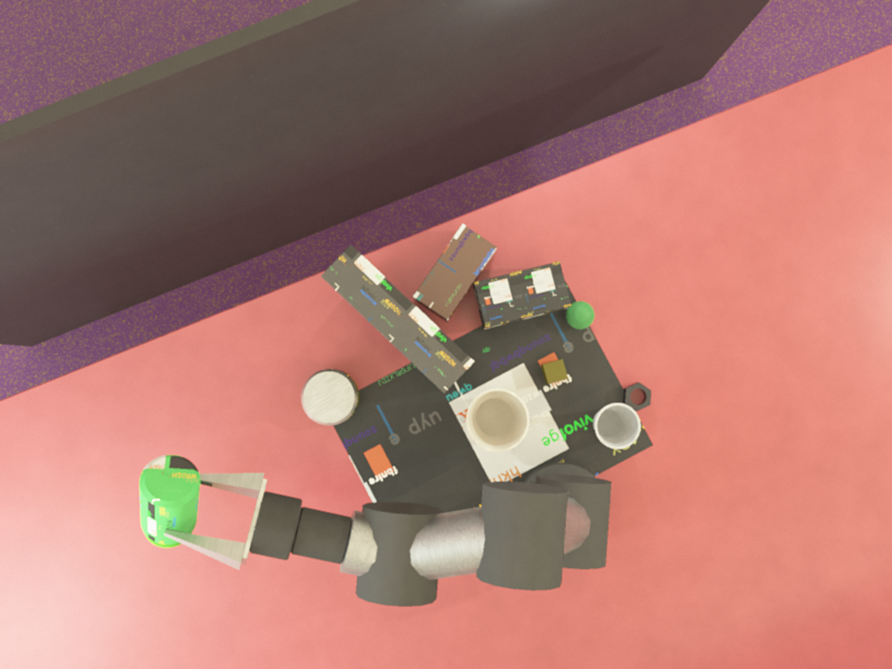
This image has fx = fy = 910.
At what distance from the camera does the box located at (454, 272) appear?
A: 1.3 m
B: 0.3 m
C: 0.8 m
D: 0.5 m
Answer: A
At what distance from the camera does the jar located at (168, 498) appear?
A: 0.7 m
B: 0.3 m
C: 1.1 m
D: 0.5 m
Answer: C
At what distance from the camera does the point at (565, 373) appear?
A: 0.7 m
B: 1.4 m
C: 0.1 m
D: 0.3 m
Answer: B
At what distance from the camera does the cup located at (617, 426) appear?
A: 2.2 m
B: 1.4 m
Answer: B
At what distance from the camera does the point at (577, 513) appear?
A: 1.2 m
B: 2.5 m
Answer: A
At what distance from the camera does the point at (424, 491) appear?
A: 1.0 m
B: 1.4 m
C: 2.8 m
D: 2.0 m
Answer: B
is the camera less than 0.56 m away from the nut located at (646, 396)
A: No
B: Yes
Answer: A
